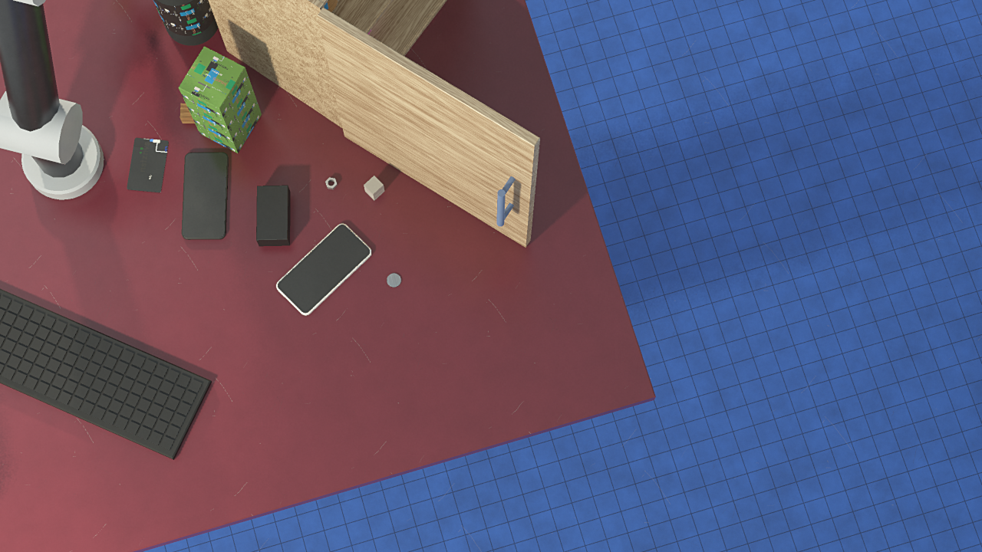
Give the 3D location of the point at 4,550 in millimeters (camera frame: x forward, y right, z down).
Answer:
(2564, -719, 406)

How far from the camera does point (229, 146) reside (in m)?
2.708

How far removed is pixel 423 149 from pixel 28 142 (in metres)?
0.574

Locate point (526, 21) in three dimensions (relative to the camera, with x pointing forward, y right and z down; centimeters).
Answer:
(278.6, 5.7, -40.8)

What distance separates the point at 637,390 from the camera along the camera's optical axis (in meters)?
2.630

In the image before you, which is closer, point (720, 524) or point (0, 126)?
point (0, 126)

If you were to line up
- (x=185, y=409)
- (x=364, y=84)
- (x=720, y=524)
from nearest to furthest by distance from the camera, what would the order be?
(x=364, y=84), (x=185, y=409), (x=720, y=524)

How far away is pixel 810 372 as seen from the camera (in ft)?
11.375

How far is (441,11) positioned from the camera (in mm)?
2789

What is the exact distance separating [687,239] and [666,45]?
0.426 m

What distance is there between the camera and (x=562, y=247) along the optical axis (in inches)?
105.84

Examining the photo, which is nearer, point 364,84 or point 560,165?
point 364,84

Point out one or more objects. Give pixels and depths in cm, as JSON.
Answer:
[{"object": "coin", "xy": [393, 280], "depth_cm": 267.1}]

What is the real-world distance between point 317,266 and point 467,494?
2.895ft

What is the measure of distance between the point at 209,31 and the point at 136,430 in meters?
0.645

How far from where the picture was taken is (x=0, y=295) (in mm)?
2649

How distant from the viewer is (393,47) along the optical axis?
9.070 feet

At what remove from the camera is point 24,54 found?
2.379 metres
